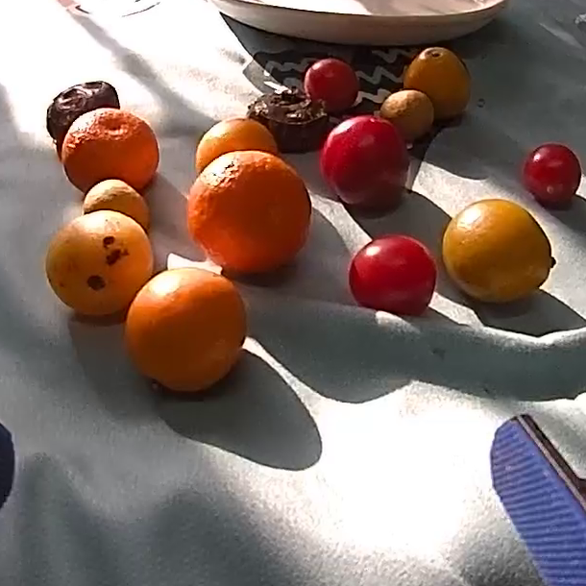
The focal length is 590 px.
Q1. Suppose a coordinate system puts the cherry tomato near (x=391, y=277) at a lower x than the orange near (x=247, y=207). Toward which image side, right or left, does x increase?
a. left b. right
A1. a. left

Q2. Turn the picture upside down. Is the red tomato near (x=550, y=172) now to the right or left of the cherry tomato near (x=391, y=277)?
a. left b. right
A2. a. left

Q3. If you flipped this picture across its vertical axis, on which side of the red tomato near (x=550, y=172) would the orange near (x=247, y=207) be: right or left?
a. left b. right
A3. b. right

